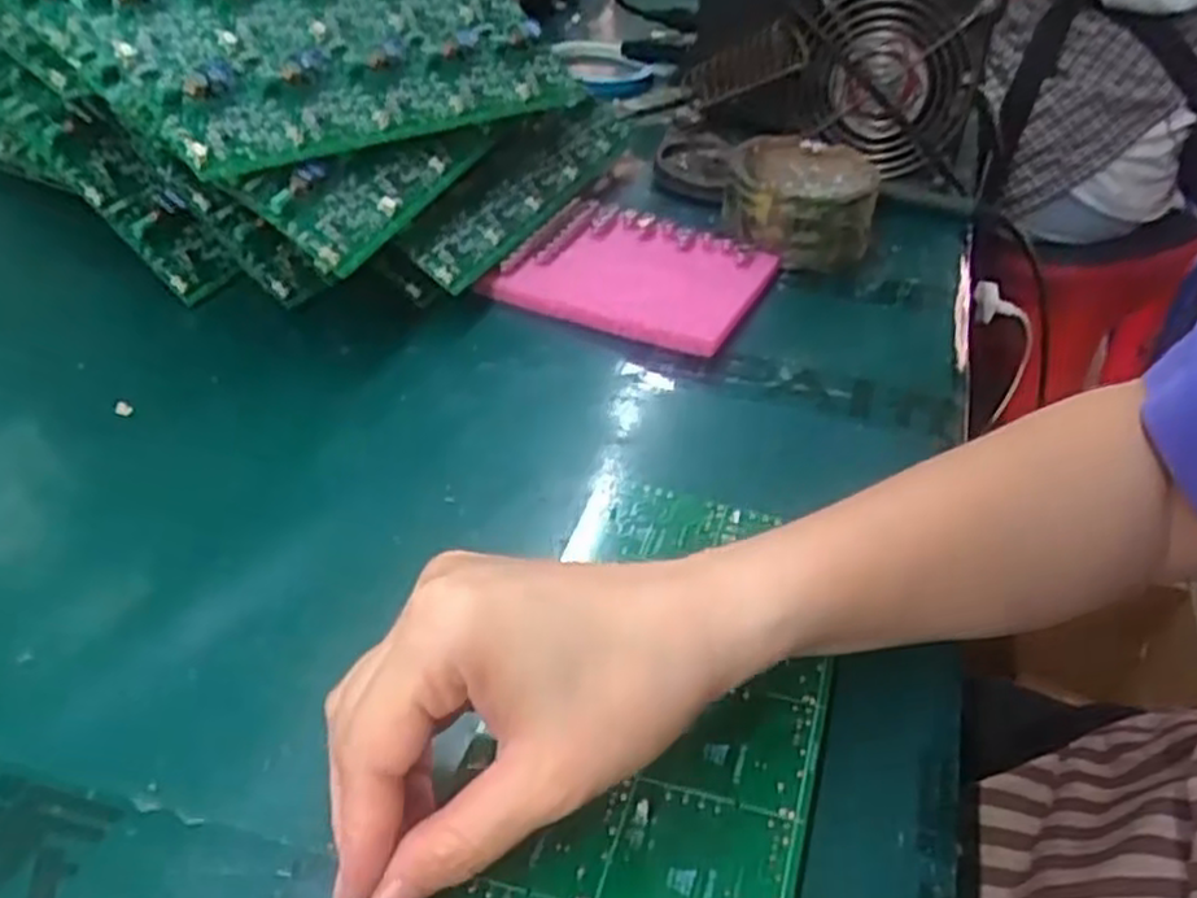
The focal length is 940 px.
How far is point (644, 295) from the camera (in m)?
0.513
